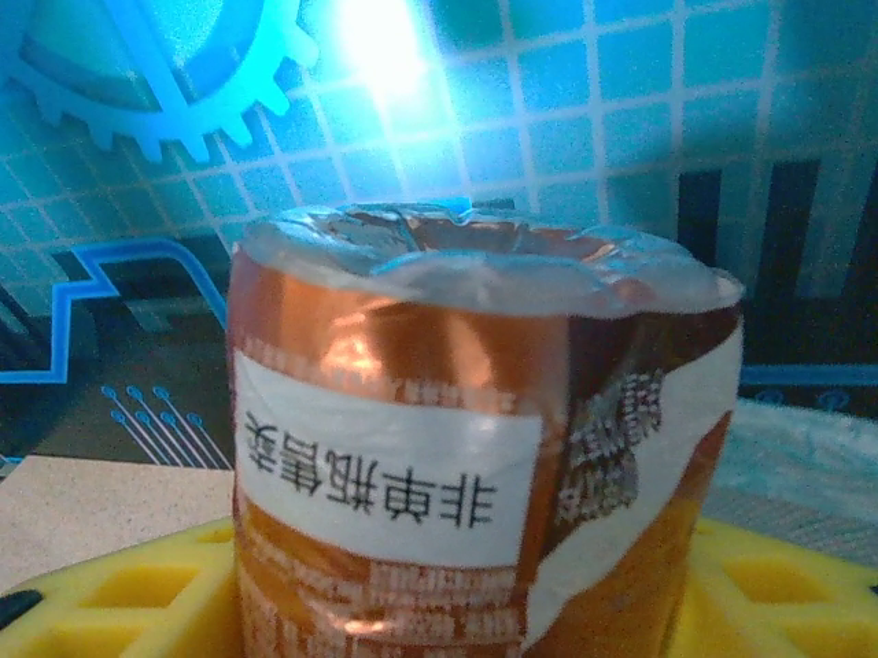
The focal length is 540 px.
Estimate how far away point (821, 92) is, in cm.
23.7
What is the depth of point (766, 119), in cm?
25.0
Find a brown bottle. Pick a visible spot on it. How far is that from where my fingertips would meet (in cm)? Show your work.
Where the fingertips would meet: pixel (449, 533), depth ~ 9.3 cm
Brown bottle: pixel (468, 454), depth ~ 4.6 cm
Forward = object depth - fingertip depth = 4.6 - 9.3 = -4.7 cm
Right of the fingertips ~ 0.1 cm
Down from the fingertips ~ -2.4 cm
Straight-line distance = sqrt(forward**2 + right**2 + down**2) = sqrt((-4.7)**2 + 0.1**2 + (-2.4)**2) = 5.3 cm
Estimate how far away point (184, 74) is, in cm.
30.9
